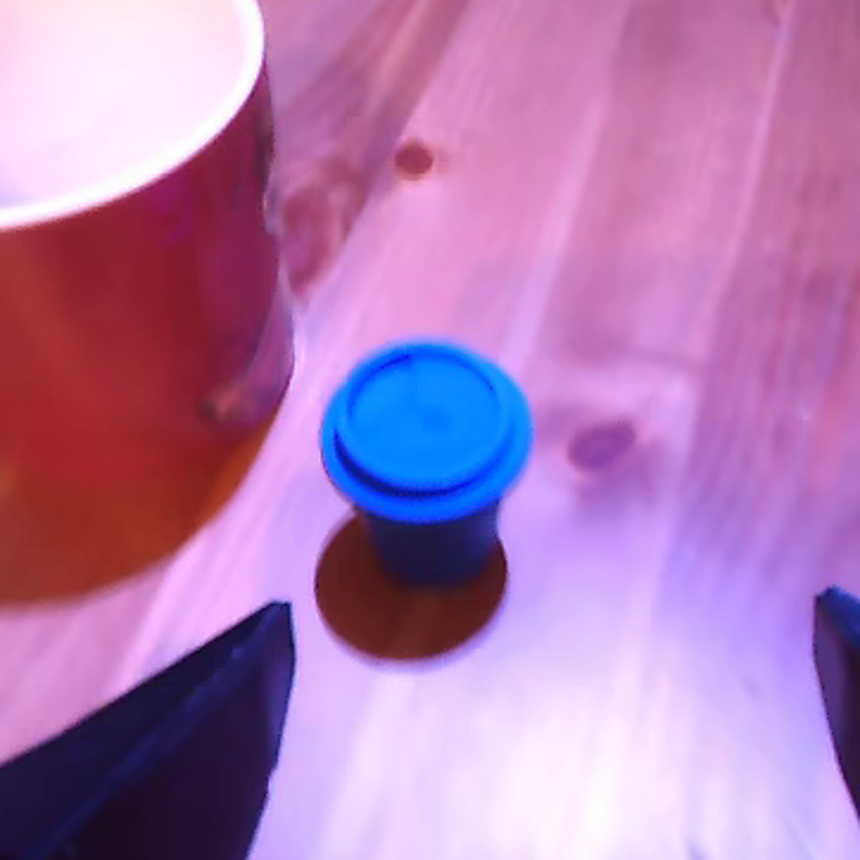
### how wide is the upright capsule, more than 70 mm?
No.

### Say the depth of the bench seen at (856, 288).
About 261 mm.

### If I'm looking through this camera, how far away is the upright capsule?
About 178 mm.

